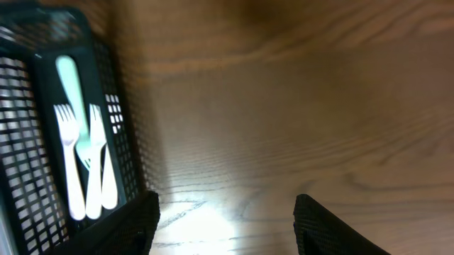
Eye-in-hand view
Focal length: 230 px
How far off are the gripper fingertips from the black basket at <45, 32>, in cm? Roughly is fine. 29
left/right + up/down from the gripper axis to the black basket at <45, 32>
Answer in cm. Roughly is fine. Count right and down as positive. -20, -6
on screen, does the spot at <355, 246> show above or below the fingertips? below
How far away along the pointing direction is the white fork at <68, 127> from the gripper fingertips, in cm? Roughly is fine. 20
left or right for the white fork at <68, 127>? left
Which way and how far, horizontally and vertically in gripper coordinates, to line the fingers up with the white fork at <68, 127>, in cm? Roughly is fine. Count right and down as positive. -21, 5
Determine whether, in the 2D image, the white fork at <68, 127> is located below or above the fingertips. above
